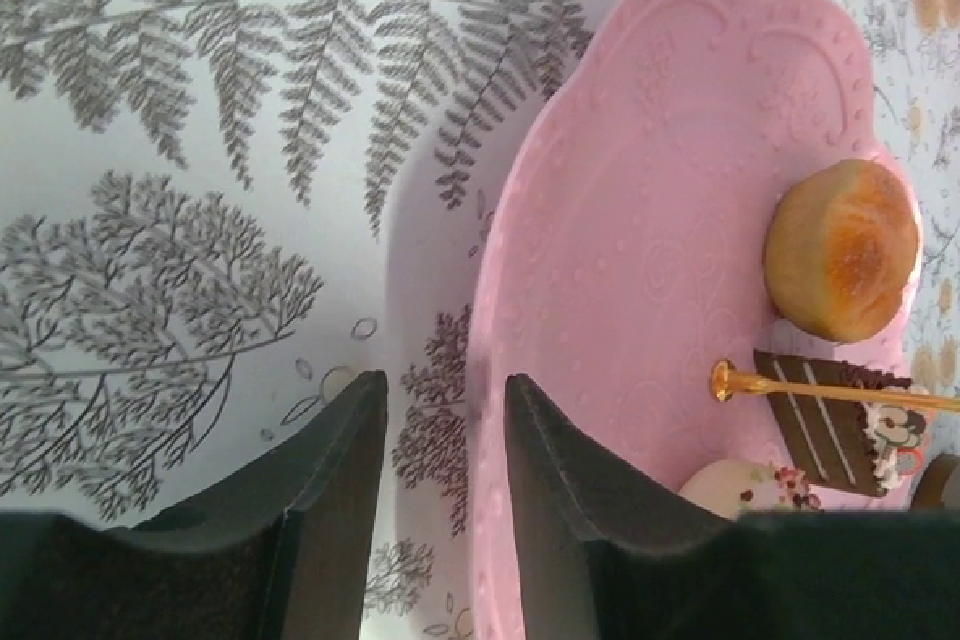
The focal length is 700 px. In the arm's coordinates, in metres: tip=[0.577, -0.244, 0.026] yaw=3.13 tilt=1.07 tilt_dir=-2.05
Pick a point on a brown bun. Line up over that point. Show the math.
Brown bun: pixel (841, 250)
Spot straight below the gripper: (408, 380)
Gap right in the picture ≈ 0.143 m
Gap up in the picture ≈ 0.036 m
Picture right, in the arm's axes = (cos(yaw), sin(yaw)) = (cos(3.13), sin(3.13)) = (-1.000, 0.012)
Picture up, in the arm's axes = (-sin(yaw), cos(yaw)) = (-0.012, -1.000)
Move = gap right * picture right + gap up * picture up = 0.143 * (-1.000, 0.012) + 0.036 * (-0.012, -1.000) = (-0.143, -0.034) m
Target = tip + move = (0.577, -0.244) + (-0.143, -0.034) = (0.434, -0.278) m
Distance to move = sqrt((-0.143)^2 + (-0.034)^2) = 0.147 m
Lined up before the move (within 0.02 m)? 0.147 >= 0.02, so no
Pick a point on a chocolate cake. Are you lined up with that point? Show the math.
Chocolate cake: pixel (845, 436)
Spot straight below the gripper: (408, 380)
Gap right in the picture ≈ 0.158 m
Gap up in the picture ≈ -0.026 m
Picture right, in the arm's axes = (cos(yaw), sin(yaw)) = (cos(3.13), sin(3.13)) = (-1.000, 0.012)
Picture up, in the arm's axes = (-sin(yaw), cos(yaw)) = (-0.012, -1.000)
Move = gap right * picture right + gap up * picture up = 0.158 * (-1.000, 0.012) + (-0.026) * (-0.012, -1.000) = (-0.158, 0.028) m
Target = tip + move = (0.577, -0.244) + (-0.158, 0.028) = (0.419, -0.216) m
Distance to move = sqrt((-0.158)^2 + 0.028^2) = 0.160 m
Lined up (within 0.02 m)? 0.160 >= 0.02, so no
